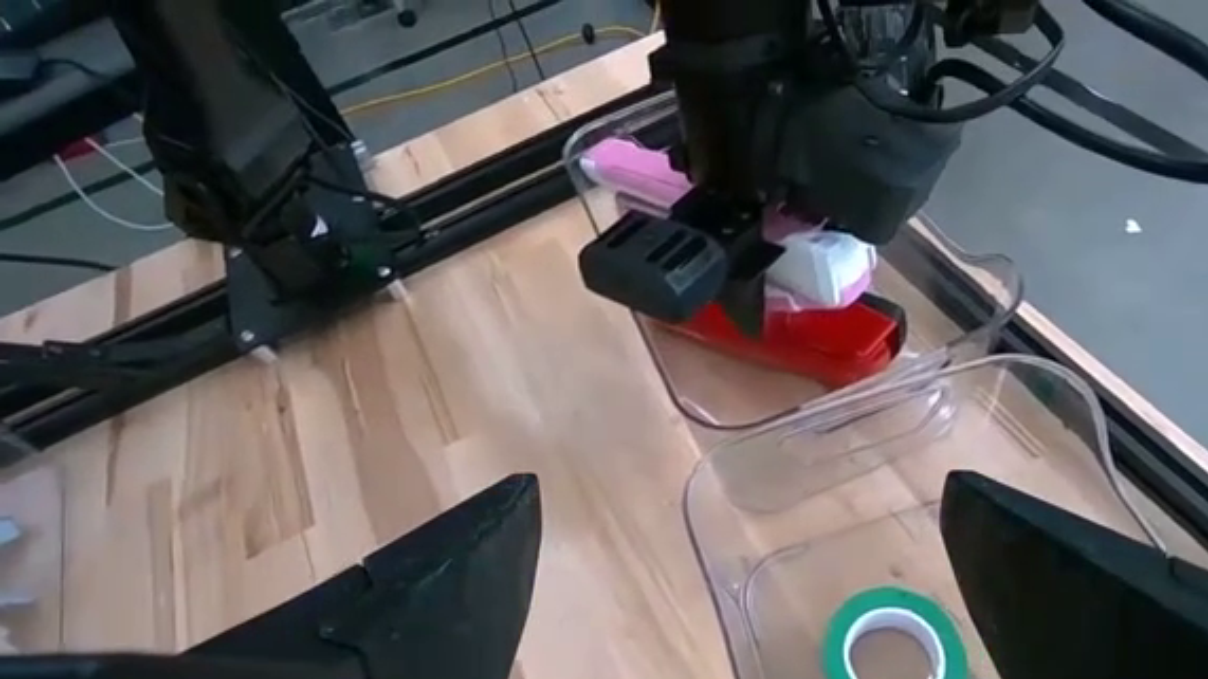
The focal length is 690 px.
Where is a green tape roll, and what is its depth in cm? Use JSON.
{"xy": [883, 606], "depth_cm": 30.9}
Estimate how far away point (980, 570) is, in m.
0.095
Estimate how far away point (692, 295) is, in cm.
26.8
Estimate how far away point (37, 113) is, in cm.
69.7
